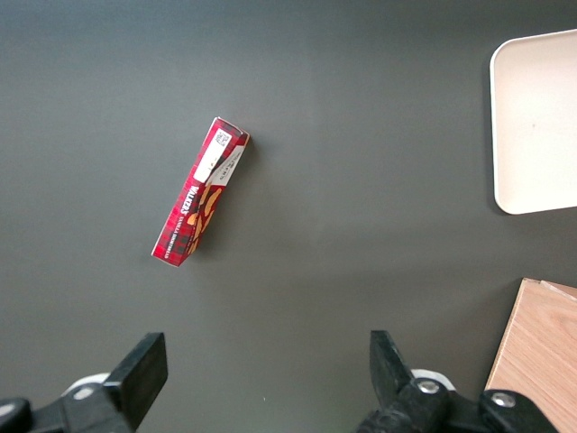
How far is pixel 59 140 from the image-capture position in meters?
0.549

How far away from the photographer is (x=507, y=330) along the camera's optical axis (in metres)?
0.587

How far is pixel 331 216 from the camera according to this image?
1.866ft

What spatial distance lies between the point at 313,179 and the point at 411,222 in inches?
6.91

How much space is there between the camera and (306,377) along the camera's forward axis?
2.025 feet

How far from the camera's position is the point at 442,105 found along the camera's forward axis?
0.540m

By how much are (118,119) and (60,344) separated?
1.304 feet

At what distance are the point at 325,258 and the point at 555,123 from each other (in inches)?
16.43

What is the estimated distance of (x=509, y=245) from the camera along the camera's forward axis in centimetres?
57.6

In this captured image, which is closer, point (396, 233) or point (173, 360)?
point (396, 233)

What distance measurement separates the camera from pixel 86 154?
1.811 feet

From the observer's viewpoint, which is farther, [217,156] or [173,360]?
[173,360]

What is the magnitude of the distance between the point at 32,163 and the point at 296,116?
1.403ft

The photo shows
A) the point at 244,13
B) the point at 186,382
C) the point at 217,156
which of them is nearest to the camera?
the point at 217,156

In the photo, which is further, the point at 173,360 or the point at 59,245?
the point at 173,360

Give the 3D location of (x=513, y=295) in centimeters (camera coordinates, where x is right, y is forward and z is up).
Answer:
(37.6, 58.7, -12.5)

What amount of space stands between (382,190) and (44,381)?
2.197ft

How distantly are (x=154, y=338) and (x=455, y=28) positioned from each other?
0.593m

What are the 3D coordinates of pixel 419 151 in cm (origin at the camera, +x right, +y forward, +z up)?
(20.3, 55.1, 11.1)

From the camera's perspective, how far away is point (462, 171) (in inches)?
21.87

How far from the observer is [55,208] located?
565 mm

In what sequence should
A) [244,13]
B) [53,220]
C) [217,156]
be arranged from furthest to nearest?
[53,220] > [244,13] > [217,156]

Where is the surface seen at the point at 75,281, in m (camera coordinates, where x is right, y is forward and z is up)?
(-0.362, 0.584, -0.102)
